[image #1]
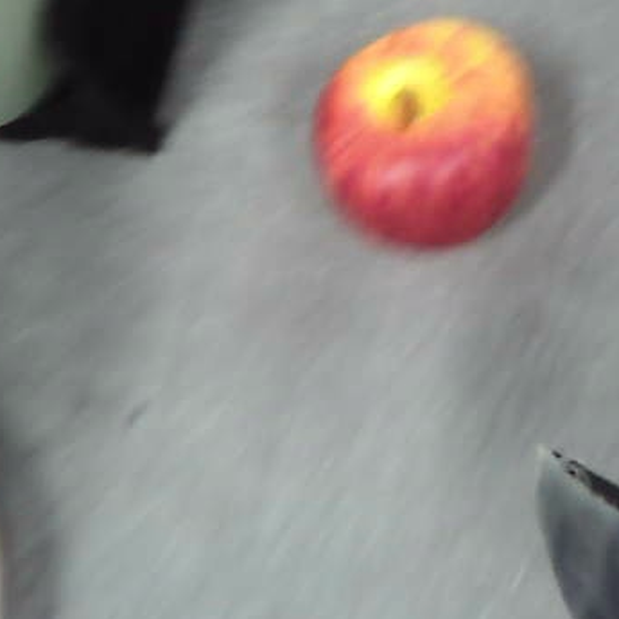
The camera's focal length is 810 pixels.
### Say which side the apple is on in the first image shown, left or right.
right

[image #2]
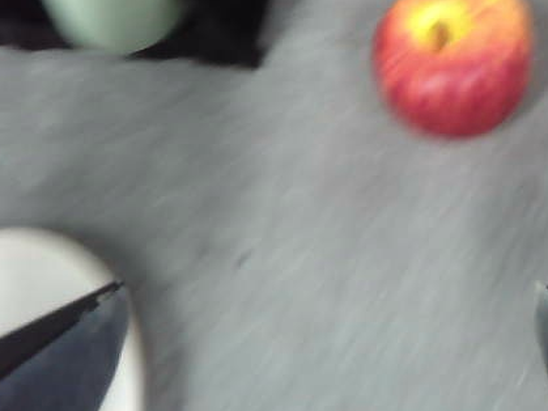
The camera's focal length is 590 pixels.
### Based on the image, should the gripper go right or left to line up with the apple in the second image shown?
right

